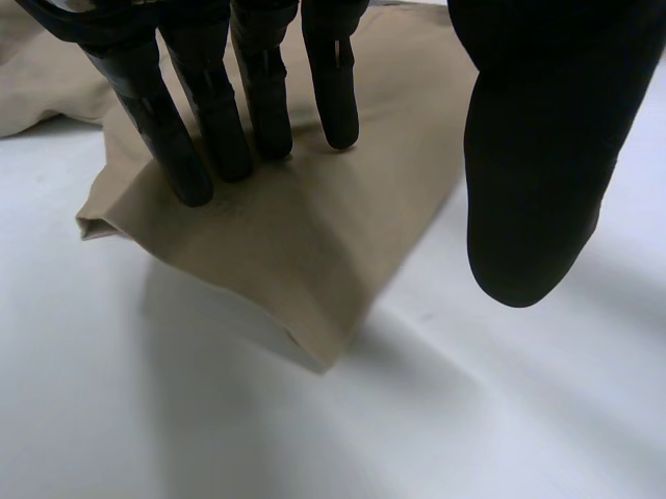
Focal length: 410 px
| the spot at (x=15, y=279) z-depth | 21 centimeters |
| the spot at (x=51, y=159) depth estimate | 28 centimeters |
| measured distance the spot at (x=51, y=159) to the spot at (x=210, y=357) | 21 centimeters |
| the spot at (x=29, y=329) depth from viewpoint | 19 centimeters |
